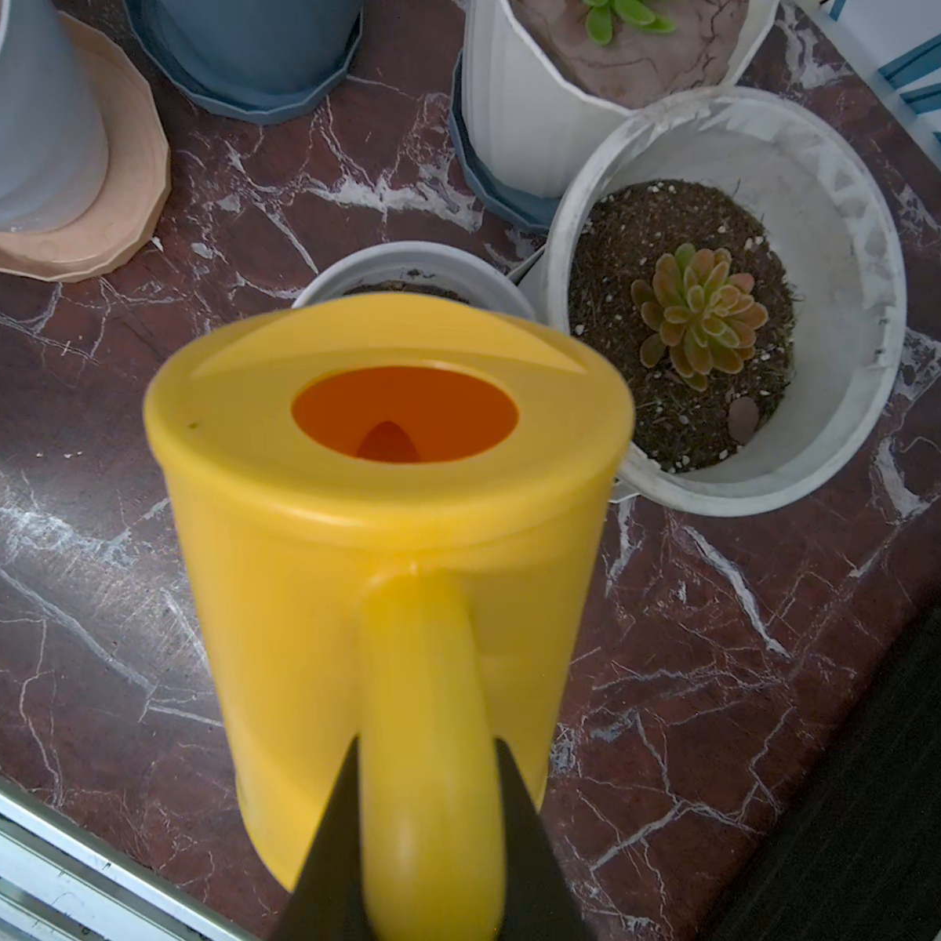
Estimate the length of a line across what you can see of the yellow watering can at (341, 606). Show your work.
Real size ≈ 13.2 cm
Edges: (276, 876), (417, 295)
Size in the image = √((417 − 276)² + (876 − 295)²) = 598 px
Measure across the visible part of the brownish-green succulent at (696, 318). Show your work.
Real size ≈ 6.0 cm
Edges: (665, 254), (723, 372)
Size in the image = √((723 − 665)² + (372 − 254)²) = 131 px
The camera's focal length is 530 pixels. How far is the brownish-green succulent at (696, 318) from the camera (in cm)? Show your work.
Distance from the camera = focal length × real size / size in the image = 530 × 6.0 / 131 = 24.3 cm
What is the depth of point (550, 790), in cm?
37.5
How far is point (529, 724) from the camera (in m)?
0.10
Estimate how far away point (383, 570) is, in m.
0.07
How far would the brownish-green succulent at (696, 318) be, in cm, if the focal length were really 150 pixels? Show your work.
Distance from the camera = focal length × real size / size in the image = 150 × 6.0 / 131 = 6.9 cm
